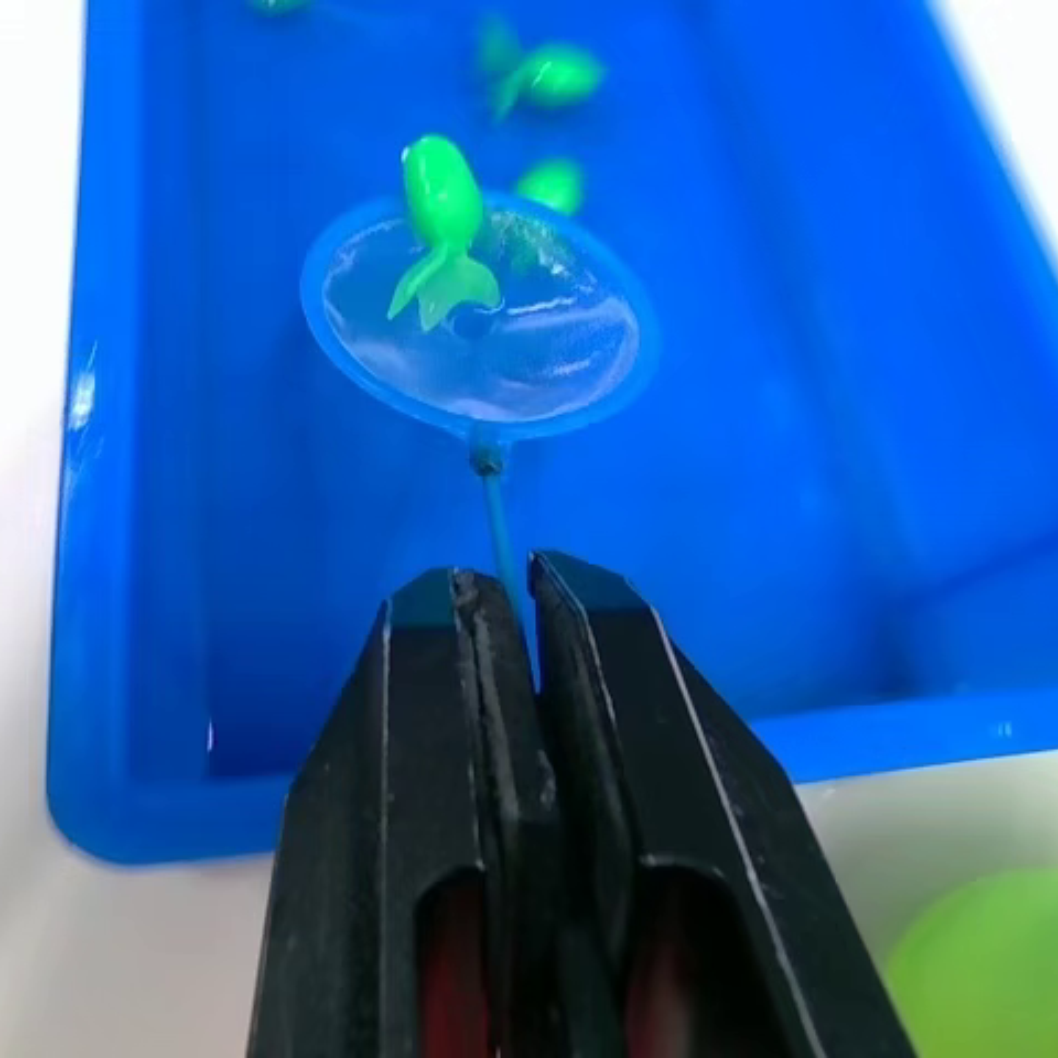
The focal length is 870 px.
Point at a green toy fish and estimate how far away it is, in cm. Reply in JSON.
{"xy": [558, 76], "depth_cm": 24.6}
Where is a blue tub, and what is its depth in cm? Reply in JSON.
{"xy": [871, 490], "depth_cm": 22.0}
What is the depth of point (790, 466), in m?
0.221
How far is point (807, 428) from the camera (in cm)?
22.6
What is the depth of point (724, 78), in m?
0.270
